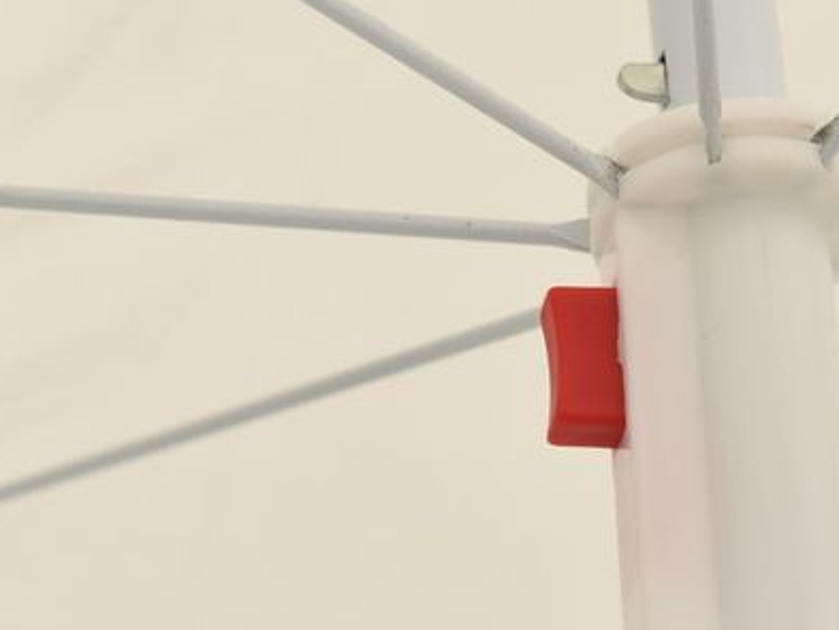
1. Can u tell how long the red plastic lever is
around 2.5 centimetres
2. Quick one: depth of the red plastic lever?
around 74.1 centimetres
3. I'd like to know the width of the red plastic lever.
around 1.1 centimetres
